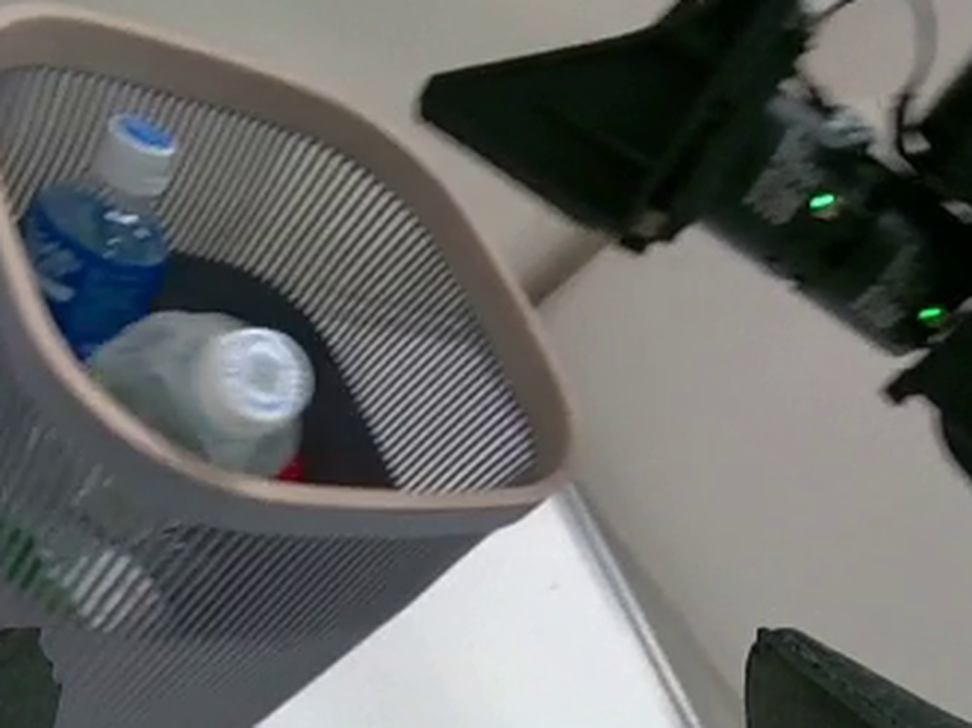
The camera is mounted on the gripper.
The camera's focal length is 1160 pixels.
### State the distance between the gripper fingertips and the bottle at <95, 237>. Answer in mm. Return JSON.
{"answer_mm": 390}

### How far forward until the jaws are level with the bin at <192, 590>, in mm? Return JSON.
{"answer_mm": 155}

### what's the side-to-side gap from the fingers to the bin
Answer in mm. Return JSON. Use signs: + is left.
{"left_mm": 80}

